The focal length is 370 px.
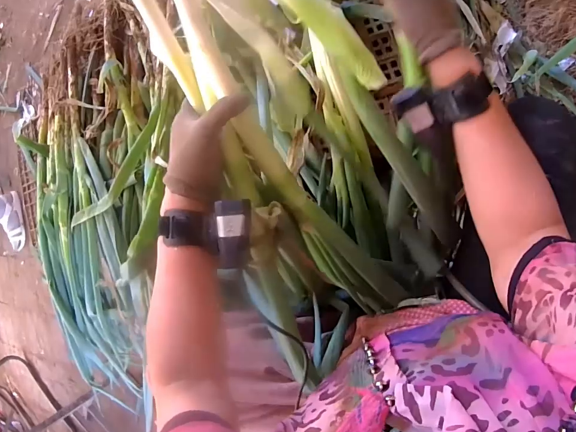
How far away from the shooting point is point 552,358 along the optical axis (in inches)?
7.21

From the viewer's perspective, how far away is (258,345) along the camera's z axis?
0.524 meters

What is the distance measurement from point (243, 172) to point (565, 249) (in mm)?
332

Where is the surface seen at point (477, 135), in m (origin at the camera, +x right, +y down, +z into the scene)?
(0.174, -0.067, 0.299)

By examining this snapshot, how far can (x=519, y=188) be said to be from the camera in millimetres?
285

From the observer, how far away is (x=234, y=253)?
374 mm

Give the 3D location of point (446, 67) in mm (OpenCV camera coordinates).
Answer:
(146, -128, 293)

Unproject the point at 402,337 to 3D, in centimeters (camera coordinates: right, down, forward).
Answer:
(12.1, 12.8, 35.8)

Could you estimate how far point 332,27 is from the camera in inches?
9.74

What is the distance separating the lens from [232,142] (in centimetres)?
38.5

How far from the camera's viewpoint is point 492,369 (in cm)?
22.3

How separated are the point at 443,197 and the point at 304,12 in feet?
0.929

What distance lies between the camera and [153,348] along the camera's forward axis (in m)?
0.338

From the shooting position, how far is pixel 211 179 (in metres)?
0.381
